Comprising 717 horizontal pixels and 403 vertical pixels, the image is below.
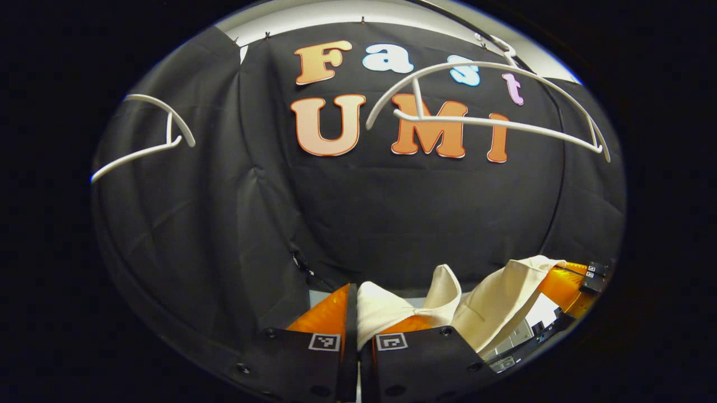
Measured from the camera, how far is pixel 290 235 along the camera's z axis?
1.067 meters

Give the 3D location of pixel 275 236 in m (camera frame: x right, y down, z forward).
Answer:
(-0.496, 0.224, 0.973)

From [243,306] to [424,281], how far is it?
1155 mm

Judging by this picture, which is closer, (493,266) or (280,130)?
(280,130)

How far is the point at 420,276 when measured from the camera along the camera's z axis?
1.095 m

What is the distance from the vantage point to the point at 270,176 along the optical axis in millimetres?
937

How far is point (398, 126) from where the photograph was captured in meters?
0.744

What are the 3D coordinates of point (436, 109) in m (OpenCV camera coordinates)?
(0.376, -0.514, 0.693)

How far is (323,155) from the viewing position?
33.48 inches

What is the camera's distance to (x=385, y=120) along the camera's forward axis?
2.426ft

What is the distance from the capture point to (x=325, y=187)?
920 millimetres

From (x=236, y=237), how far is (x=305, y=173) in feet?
1.697

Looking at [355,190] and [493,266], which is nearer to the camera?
[355,190]

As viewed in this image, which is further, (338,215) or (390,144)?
(338,215)

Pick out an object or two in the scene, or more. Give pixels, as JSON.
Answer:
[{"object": "bare white hanger", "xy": [493, 106]}, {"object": "cream garment", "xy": [493, 305]}]

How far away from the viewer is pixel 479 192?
2.750ft

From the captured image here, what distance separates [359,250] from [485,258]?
95.1cm

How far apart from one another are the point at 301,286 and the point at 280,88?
4.643 ft
